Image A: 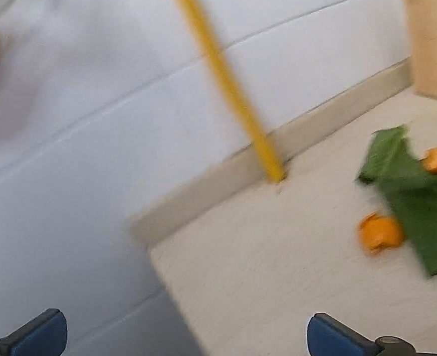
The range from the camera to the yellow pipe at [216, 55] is 44 cm.
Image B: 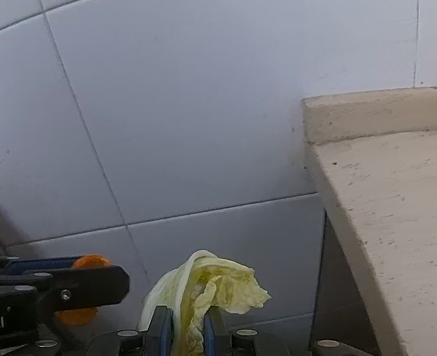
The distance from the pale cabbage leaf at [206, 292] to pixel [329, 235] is 30 cm.
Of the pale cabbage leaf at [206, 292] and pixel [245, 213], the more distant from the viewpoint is pixel [245, 213].
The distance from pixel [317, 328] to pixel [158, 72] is 44 cm.
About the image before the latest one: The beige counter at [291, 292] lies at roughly 29 cm from the camera.
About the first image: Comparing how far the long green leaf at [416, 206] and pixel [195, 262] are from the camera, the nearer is the long green leaf at [416, 206].
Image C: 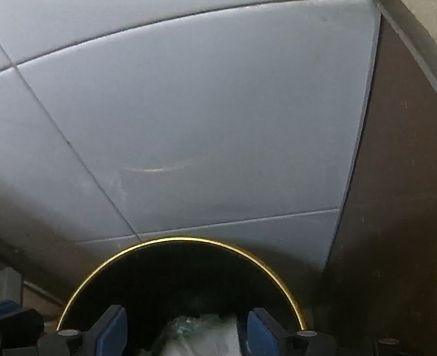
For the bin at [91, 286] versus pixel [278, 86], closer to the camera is pixel [278, 86].
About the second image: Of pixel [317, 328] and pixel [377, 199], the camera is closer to pixel [377, 199].
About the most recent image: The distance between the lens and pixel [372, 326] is 30 cm.
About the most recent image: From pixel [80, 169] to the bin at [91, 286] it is 11 cm.
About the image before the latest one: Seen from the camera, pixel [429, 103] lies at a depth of 34 cm.
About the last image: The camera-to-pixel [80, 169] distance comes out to 31 cm.
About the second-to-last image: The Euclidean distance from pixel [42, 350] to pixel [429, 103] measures 39 cm.
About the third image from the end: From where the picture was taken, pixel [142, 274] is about 48 cm away.
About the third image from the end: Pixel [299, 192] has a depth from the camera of 42 cm.
